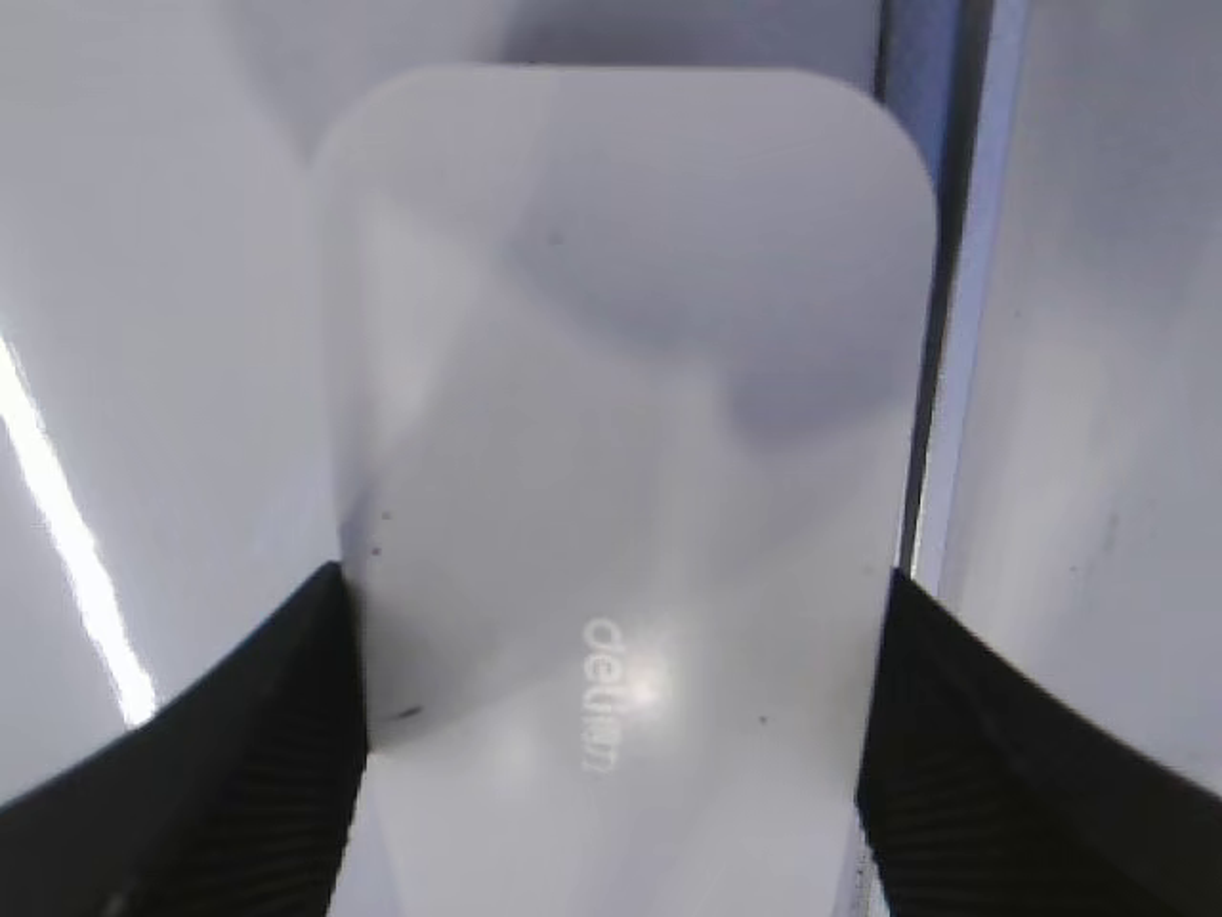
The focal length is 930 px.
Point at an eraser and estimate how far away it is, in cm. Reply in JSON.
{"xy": [623, 478], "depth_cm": 9.9}
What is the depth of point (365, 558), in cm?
10.5
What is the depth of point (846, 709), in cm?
10.8
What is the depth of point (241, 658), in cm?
9.3
